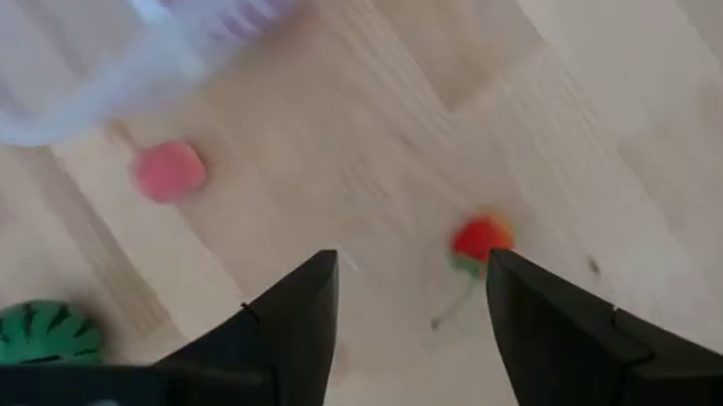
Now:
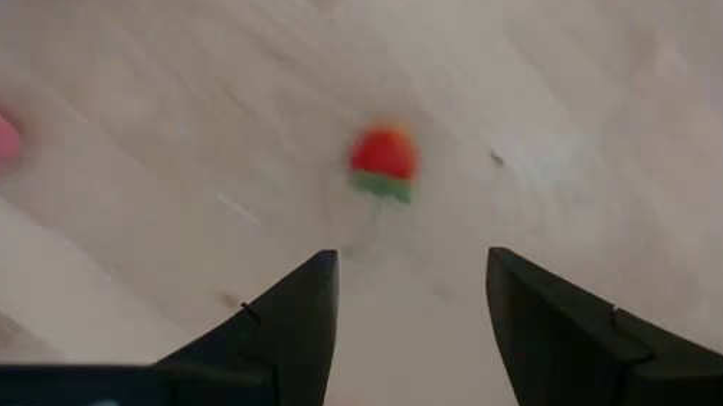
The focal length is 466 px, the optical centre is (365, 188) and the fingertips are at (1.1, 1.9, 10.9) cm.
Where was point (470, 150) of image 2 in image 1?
[569, 253]
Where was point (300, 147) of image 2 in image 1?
[412, 222]
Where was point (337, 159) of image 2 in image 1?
[442, 238]
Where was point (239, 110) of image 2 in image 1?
[368, 181]
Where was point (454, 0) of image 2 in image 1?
[574, 117]
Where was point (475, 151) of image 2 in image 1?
[574, 255]
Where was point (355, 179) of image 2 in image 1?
[454, 258]
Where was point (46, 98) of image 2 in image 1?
[230, 148]
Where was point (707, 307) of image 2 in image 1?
out of view
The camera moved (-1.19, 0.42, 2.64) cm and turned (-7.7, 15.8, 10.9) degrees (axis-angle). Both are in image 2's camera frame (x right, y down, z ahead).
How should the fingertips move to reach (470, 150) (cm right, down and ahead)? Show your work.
In image 1: (569, 253)
Lens distortion: small
With the camera's turn undone = (569, 253) rotated by (7.7, -15.8, -10.9) degrees = (431, 163)
Shift in x = 431 - 470 = -39 px
Pixels from centre = 431 - 365 = 66 px
Depth = (focal length · move right - pixels from centre · move ahead) / shift = (466 · (-1.19) - 66 · 2.64) / (-39) = (-554.54 - 174.24) / (-39) = -728.78 / (-39) = 18.7 cm
Right of the camera = (x - centre x) · depth / focal length = (470 - 365) · 18.7 / 466 = 4.2 cm
Down from the camera = (y - centre y) · depth / focal length = (150 - 188) · 18.7 / 466 = -1.5 cm
From the fingertips = (right, down, depth) - fingertips = (4.2, -1.5, 18.7) - (1.1, 1.9, 10.9) = (3.1, -3.4, 7.8) cm
Between the fingers? no
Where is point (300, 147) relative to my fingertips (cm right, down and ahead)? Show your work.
In image 1: (412, 222)
Lens distortion: small
With the camera's turn undone = (412, 222) rotated by (7.7, -15.8, -10.9) degrees = (283, 162)
Shift in x = 283 - 300 = -17 px
Pixels from centre = 283 - 365 = -82 px
Depth = (focal length · move right - pixels from centre · move ahead) / shift = (466 · (-1.19) - (-82) · 2.64) / (-17) = (-554.54 - (-216.48)) / (-17) = -338.06 / (-17) = 19.9 cm
Right of the camera = (x - centre x) · depth / focal length = (300 - 365) · 19.9 / 466 = -2.8 cm
Down from the camera = (y - centre y) · depth / focal length = (147 - 188) · 19.9 / 466 = -1.8 cm
From the fingertips = (right, down, depth) - fingertips = (-2.8, -1.8, 19.9) - (1.1, 1.9, 10.9) = (-3.9, -3.7, 9.0) cm
Between the fingers? no
